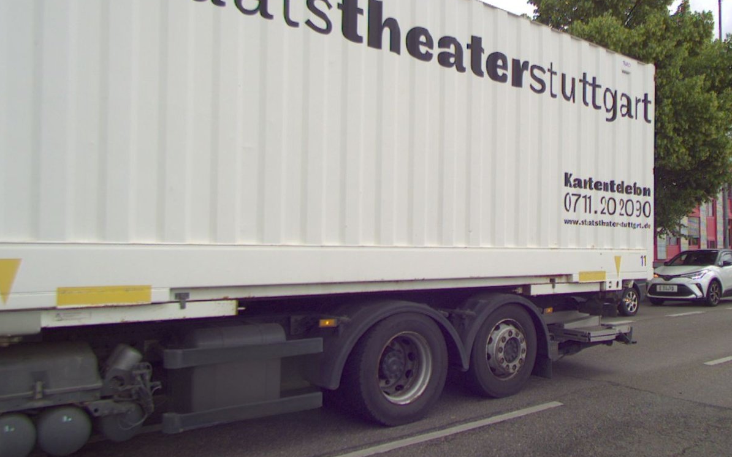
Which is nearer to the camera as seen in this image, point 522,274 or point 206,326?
point 206,326

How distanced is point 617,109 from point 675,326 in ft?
17.7

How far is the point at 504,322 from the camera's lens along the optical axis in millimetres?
5907

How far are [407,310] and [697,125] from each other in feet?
48.4

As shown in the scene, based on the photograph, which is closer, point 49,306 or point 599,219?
point 49,306

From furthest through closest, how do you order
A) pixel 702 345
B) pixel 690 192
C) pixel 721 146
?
1. pixel 690 192
2. pixel 721 146
3. pixel 702 345

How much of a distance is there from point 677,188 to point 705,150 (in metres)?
3.59

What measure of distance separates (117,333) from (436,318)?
2.46m

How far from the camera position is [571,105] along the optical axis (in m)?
6.32

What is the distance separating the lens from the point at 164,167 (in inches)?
158

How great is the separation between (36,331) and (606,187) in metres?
5.57

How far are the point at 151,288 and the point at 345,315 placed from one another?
61.1 inches

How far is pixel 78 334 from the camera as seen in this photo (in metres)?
4.47

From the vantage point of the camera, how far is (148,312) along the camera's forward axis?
399 cm

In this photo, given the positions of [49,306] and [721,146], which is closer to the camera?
[49,306]

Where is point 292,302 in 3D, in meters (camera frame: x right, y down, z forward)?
(-0.72, 0.72, 6.21)

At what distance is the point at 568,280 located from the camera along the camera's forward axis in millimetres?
6389

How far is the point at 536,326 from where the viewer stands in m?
6.11

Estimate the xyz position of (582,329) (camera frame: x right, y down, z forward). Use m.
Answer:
(2.48, 1.11, 6.72)

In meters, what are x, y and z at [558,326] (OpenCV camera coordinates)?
(2.29, 1.12, 7.00)

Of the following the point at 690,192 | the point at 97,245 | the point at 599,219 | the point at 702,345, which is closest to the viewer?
the point at 97,245

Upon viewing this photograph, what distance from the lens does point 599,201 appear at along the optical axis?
663 centimetres

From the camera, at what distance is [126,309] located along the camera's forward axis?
12.9 ft
